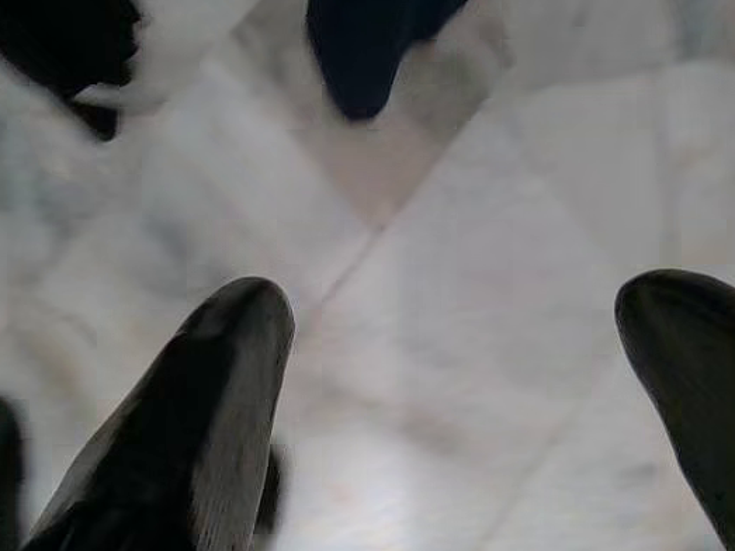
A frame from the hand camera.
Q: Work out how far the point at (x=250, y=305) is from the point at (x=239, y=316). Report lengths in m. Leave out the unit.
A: 0.005
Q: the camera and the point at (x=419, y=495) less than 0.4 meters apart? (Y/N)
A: N.
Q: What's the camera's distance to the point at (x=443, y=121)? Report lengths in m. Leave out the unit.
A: 0.731
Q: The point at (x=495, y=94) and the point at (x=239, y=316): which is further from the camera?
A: point at (x=495, y=94)
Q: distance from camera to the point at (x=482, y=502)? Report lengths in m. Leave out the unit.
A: 0.658
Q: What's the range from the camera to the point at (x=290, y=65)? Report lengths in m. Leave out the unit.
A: 0.717
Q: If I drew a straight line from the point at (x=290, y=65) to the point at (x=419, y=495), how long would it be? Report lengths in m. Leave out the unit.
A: 0.553
